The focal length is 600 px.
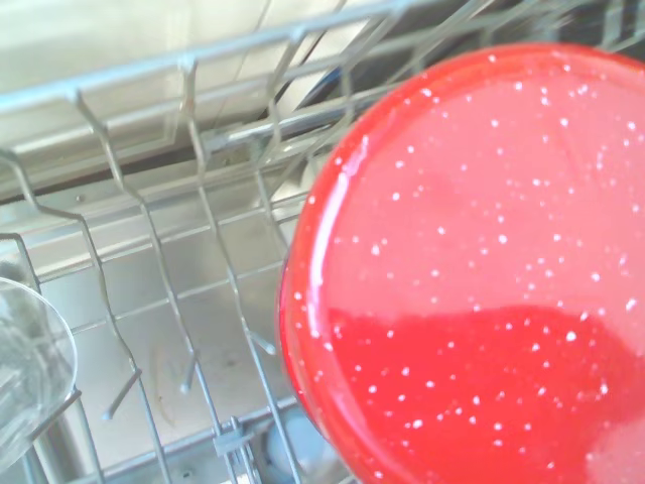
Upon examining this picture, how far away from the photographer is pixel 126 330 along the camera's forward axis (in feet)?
1.998

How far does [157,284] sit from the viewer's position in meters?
0.623

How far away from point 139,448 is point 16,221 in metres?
0.248

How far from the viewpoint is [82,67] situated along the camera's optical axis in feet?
1.253

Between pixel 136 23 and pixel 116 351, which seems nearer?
pixel 136 23

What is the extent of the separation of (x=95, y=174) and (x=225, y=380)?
287 millimetres

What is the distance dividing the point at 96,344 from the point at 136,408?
0.076 metres

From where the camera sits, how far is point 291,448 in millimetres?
338

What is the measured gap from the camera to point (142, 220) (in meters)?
0.604

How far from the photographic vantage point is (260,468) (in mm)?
346

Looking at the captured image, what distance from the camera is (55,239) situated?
1.848 feet

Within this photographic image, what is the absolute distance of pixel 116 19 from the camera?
1.088ft

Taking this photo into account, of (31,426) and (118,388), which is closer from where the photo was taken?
(31,426)

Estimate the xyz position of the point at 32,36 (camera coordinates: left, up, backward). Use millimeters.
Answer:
(157, 110, -320)

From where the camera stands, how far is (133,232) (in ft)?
1.976

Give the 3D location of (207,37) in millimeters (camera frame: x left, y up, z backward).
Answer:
(80, 134, -392)

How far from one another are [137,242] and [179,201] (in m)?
0.059

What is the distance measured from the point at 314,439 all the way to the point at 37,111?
1.155ft

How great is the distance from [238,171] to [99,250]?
0.527 ft

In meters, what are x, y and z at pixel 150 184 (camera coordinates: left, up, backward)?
(0.181, 0.062, -0.608)
